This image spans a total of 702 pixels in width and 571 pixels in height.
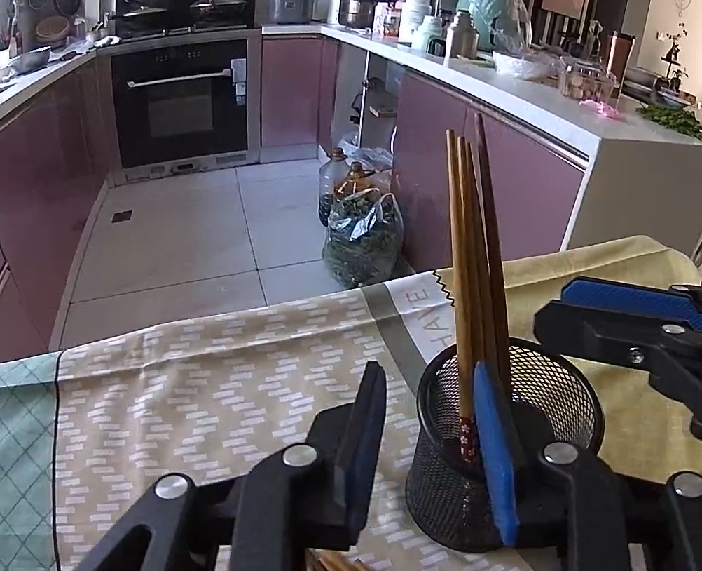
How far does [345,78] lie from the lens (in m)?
1.88

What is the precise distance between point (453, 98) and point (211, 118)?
159.7 centimetres

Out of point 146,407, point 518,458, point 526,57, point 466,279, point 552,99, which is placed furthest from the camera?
point 526,57

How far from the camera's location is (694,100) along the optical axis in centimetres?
333.9

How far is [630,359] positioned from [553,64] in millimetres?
1067

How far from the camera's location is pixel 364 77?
65.08 inches

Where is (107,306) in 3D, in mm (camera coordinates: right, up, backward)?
(-916, -89, -1425)

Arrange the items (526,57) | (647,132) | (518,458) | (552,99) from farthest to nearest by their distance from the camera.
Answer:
(526,57) → (552,99) → (647,132) → (518,458)

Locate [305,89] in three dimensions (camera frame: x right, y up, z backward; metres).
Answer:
(-0.287, 1.076, -2.224)

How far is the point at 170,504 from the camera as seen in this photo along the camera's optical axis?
0.231 feet

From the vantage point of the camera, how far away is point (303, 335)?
33.5cm

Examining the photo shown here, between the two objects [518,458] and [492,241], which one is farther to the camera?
[492,241]

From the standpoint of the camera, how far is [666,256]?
44.8 centimetres

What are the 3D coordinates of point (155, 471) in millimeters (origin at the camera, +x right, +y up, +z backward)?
(-130, -118, -239)

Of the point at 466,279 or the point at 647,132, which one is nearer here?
the point at 466,279

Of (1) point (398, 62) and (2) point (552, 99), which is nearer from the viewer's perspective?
(2) point (552, 99)

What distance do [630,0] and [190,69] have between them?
13.633 feet

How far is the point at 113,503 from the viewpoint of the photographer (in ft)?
0.71

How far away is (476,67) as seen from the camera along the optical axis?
1.03 meters

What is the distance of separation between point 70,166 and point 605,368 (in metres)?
1.97

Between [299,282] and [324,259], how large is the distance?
0.411 feet

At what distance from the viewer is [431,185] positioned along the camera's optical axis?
122.6 centimetres

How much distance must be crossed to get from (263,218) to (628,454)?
6.028 ft
